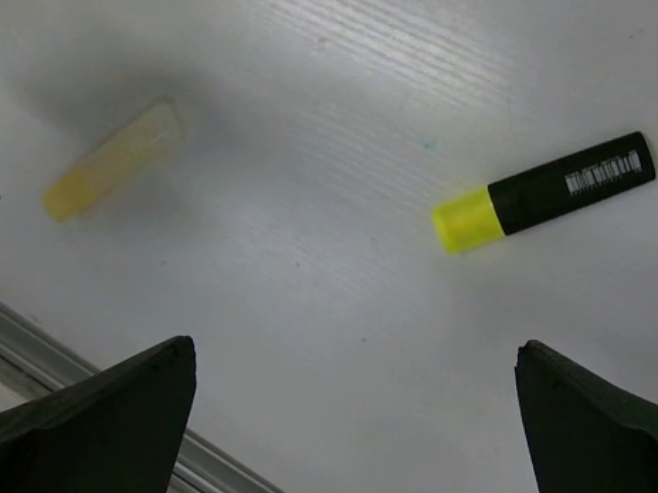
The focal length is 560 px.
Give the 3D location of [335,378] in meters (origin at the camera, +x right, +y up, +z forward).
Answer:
(0.004, -0.083, 0.344)

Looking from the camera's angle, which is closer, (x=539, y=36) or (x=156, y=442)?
(x=156, y=442)

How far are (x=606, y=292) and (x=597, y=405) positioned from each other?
7.89 inches

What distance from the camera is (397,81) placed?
0.952 ft

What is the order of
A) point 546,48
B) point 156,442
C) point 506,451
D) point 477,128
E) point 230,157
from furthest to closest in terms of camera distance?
point 230,157 > point 506,451 > point 477,128 > point 546,48 > point 156,442

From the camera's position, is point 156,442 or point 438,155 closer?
point 156,442

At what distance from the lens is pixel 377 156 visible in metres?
0.303

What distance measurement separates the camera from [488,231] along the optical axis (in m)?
0.272

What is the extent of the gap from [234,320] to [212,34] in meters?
0.172

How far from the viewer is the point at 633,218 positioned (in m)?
0.257

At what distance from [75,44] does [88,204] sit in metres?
0.100

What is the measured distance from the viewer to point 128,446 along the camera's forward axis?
112mm

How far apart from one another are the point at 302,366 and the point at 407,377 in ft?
0.227

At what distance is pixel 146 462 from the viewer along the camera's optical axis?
12.0 centimetres

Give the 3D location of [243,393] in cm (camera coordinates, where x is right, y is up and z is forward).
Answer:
(-5.7, -9.9, 37.6)

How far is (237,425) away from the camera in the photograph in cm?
38.5

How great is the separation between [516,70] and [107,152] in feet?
0.831

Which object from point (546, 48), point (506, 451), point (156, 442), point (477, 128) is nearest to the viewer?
point (156, 442)

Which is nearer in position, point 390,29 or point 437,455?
point 390,29

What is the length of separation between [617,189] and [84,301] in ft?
1.178

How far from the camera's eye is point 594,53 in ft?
0.821

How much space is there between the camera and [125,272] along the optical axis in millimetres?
394

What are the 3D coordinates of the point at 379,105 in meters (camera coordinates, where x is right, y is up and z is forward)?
(0.027, 0.074, 0.297)
